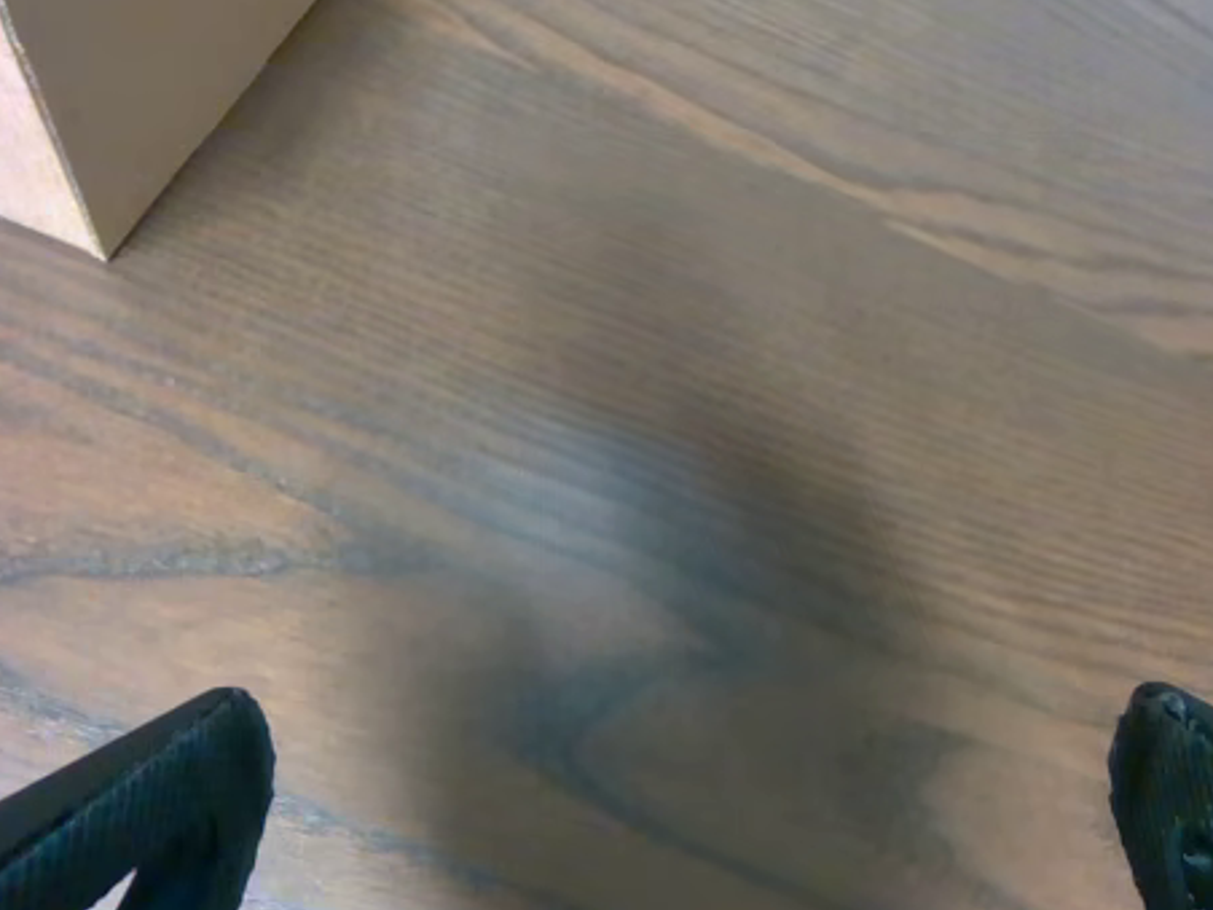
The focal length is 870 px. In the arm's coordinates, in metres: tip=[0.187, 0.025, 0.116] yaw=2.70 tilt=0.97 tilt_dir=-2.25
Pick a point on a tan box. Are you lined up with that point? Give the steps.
Tan box: at (41, 73)
Spot straight below the gripper: (505, 838)
Offset right in the image ≈ -0.120 m
Offset up in the image ≈ 0.137 m
Image right, in the arm's axes = (cos(yaw), sin(yaw)) = (cos(2.70), sin(2.70)) = (-0.904, 0.427)
Image up, in the arm's axes = (-sin(yaw), cos(yaw)) = (-0.427, -0.904)
Move = offset right · image right + offset up · image up = -0.120 · (-0.904, 0.427) + 0.137 · (-0.427, -0.904) = (0.050, -0.175) m
New position = tip + move = (0.187, 0.025) + (0.050, -0.175) = (0.237, -0.150) m
Length of the move = √(0.050² + (-0.175)²) = 0.182 m
Lined up (within 0.02 m)? 0.182 ≥ 0.02, so no
